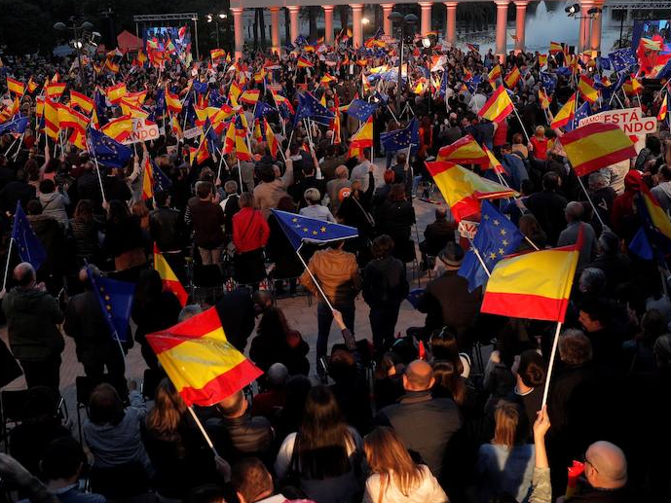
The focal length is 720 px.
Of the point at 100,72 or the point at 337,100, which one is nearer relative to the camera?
the point at 337,100

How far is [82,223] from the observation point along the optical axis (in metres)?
9.69

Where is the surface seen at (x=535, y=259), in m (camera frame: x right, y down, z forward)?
(1.42, 0.05, 5.16)

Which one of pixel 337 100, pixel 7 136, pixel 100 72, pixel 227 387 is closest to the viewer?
pixel 227 387

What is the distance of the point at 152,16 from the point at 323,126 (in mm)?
40325

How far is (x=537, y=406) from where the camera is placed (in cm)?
506

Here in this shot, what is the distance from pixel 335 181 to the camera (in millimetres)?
10963

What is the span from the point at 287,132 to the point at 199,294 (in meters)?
11.2

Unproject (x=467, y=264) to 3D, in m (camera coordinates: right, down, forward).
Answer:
(1.24, 0.12, 6.76)

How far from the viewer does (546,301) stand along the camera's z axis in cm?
508

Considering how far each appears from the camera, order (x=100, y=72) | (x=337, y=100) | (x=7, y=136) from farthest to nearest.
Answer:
(x=100, y=72) > (x=337, y=100) > (x=7, y=136)

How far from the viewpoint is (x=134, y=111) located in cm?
1364

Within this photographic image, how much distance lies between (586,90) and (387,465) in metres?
13.1

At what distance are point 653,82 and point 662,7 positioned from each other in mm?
18852

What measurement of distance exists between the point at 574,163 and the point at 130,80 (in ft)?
101

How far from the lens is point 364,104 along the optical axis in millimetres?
15517

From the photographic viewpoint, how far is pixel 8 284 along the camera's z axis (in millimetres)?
9588

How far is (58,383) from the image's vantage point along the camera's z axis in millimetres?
7492

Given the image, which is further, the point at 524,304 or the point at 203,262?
the point at 203,262

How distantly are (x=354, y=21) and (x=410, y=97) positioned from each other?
30096 millimetres

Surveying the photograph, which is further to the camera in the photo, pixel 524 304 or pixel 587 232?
pixel 587 232

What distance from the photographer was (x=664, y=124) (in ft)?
59.3

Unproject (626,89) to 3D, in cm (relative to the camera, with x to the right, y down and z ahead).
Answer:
(741, -412, 1831)
